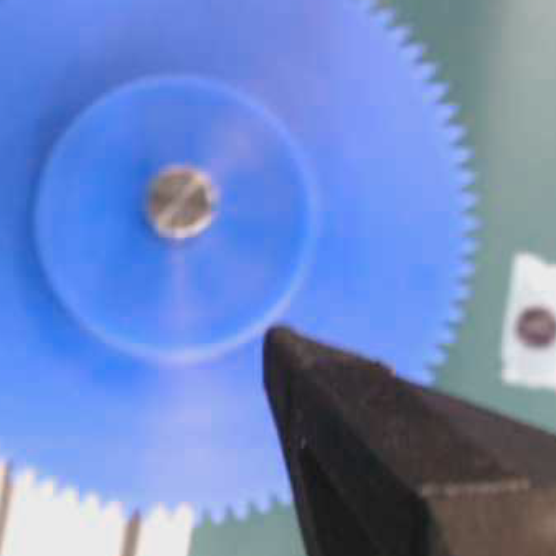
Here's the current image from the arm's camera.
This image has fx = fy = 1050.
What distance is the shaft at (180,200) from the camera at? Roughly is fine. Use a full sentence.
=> The shaft at (180,200) has a depth from the camera of 20 centimeters.
